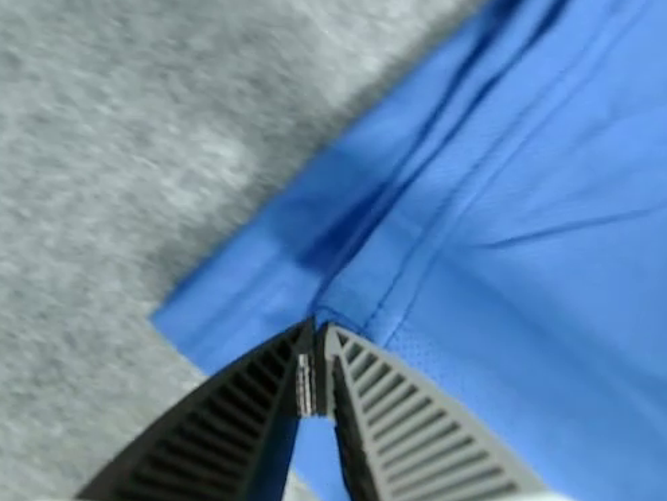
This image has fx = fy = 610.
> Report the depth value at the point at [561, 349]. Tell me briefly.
The depth is 17.2 cm.
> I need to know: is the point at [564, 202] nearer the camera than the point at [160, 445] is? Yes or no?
no
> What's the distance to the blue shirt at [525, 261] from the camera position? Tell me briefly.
The depth is 16.6 cm.
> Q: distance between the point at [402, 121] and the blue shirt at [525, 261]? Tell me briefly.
It comes to 5.1 cm.
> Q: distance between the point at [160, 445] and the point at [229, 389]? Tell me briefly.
Approximately 1.6 cm.
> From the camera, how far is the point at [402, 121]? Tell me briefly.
Approximately 16.0 cm.
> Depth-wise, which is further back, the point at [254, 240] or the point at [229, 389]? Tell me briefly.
It's the point at [254, 240].
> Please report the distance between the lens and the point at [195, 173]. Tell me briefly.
16.6 cm, roughly.
